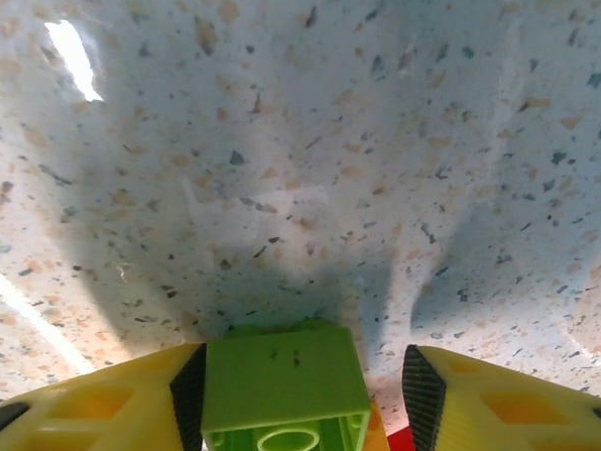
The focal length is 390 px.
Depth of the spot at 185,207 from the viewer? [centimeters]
6.8 cm, roughly.
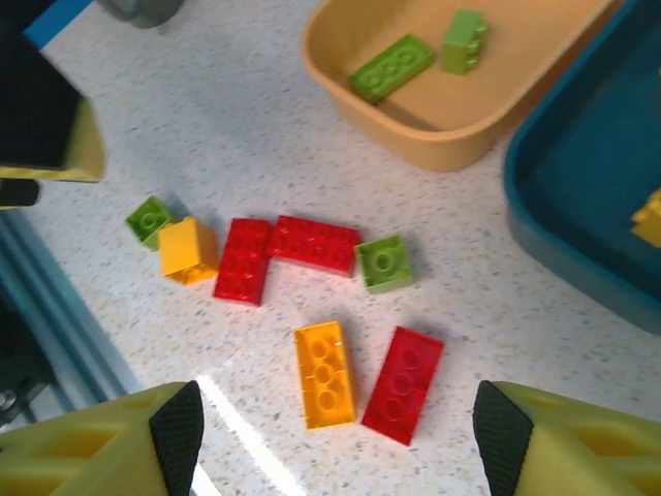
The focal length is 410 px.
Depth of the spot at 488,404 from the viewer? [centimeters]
8.6 cm, roughly.
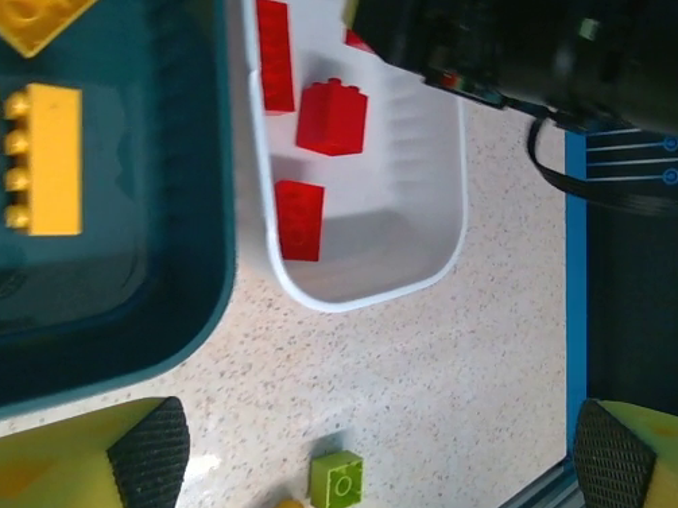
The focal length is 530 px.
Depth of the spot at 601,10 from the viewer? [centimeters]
17.8 cm, roughly.
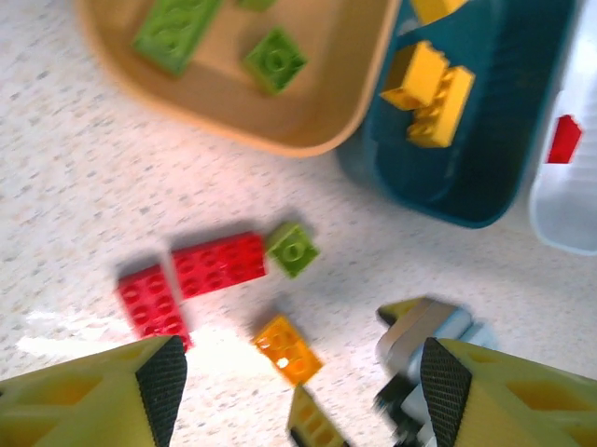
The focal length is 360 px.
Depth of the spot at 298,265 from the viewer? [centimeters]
27.9 cm, roughly.
